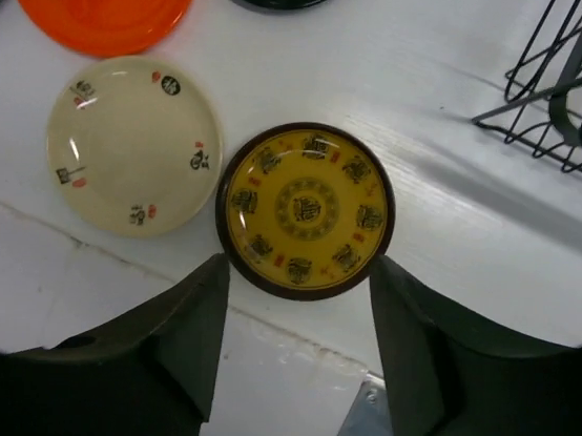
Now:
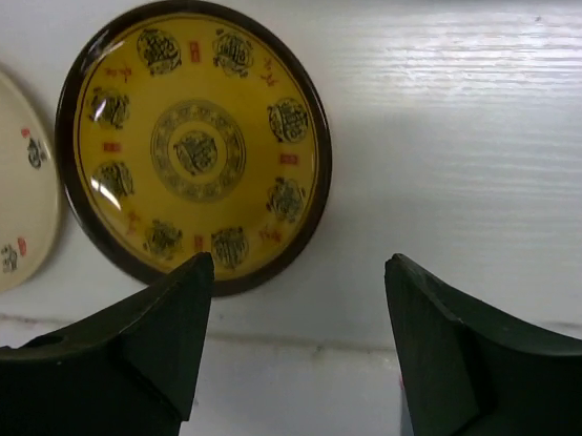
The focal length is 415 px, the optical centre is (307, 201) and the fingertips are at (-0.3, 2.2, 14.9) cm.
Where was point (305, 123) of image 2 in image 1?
[378, 224]
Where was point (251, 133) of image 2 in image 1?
[344, 214]
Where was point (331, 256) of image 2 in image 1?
[357, 299]
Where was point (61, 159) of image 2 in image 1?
[224, 175]
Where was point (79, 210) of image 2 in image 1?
[217, 209]
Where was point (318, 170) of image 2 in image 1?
[375, 252]
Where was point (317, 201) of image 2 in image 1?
[365, 267]
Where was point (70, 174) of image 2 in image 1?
[224, 186]
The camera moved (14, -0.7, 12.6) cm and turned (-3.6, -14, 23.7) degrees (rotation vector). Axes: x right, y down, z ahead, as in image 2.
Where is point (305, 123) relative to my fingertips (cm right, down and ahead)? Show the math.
In image 1: (378, 224)
Lens distortion: small
Corrected for the turn = (378, 224) rotated by (3.6, 14, -23.7) degrees = (484, 145)
Shift in x = 484 − 305 = 179 px
Pixels from centre = 484 − 307 = 177 px
Depth = (focal length × move right − pixels from centre × move ahead) ÷ shift = (415 × 14 − 177 × 12.6) ÷ 179 = (5810 − 2230.2) ÷ 179 = 3579.8 ÷ 179 = 20.0 cm
Right of the camera = (x − centre x) × depth ÷ focal length = (305 − 307) × 20.0 ÷ 415 = -0.1 cm
Down from the camera = (y − centre y) × depth ÷ focal length = (123 − 201) × 20.0 ÷ 415 = -3.8 cm
From the fingertips = (right, down, depth) − fingertips = (-0.1, -3.8, 20.0) − (-0.3, 2.2, 14.9) = (0.2, -6.0, 5.1) cm
Is that point where the fingertips would close? no
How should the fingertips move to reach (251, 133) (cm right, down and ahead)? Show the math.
In image 1: (344, 214)
Lens distortion: small
Corrected for the turn = (344, 214) rotated by (3.6, 14, -23.7) degrees = (445, 150)
Shift in x = 445 − 251 = 194 px
Pixels from centre = 445 − 307 = 138 px
Depth = (focal length × move right − pixels from centre × move ahead) ÷ shift = (415 × 14 − 138 × 12.6) ÷ 194 = (5810 − 1738.8) ÷ 194 = 4071.2 ÷ 194 = 21.0 cm
Right of the camera = (x − centre x) × depth ÷ focal length = (251 − 307) × 21.0 ÷ 415 = -2.8 cm
Down from the camera = (y − centre y) × depth ÷ focal length = (133 − 201) × 21.0 ÷ 415 = -3.4 cm
From the fingertips = (right, down, depth) − fingertips = (-2.8, -3.4, 21.0) − (-0.3, 2.2, 14.9) = (-2.5, -5.6, 6.1) cm
Is that point where the fingertips would close? no
